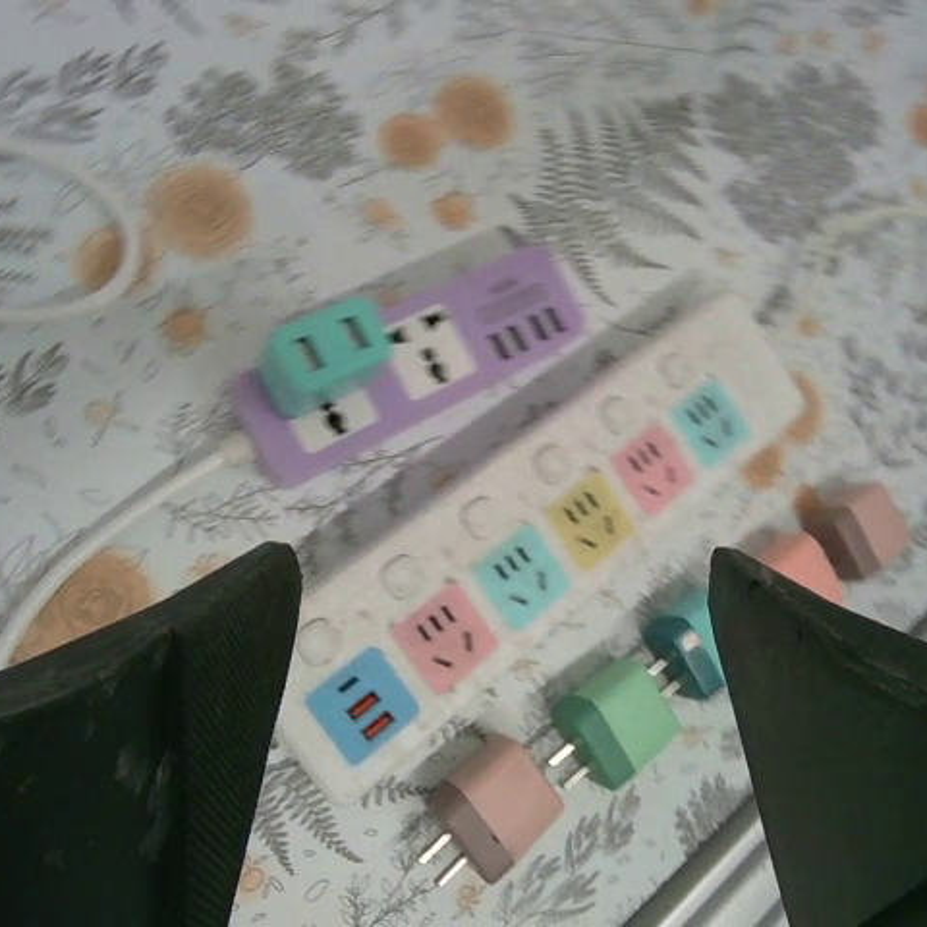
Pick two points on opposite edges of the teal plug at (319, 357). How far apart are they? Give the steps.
Actual span ≈ 4.9 cm
Edges: (263, 384), (384, 327)
Span in pixels = √((384 − 263)² + (384 − 327)²) = 134 px
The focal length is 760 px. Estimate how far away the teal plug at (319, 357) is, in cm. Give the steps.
Depth = focal length × actual span ÷ span in pixels = 760 × 4.9 ÷ 134 = 27.8 cm
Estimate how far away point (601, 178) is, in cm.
40.6
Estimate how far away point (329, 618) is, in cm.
29.5
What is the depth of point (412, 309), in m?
0.32
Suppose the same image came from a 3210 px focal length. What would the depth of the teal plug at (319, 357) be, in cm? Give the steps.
Depth = focal length × actual span ÷ span in pixels = 3210 × 4.9 ÷ 134 = 117.4 cm
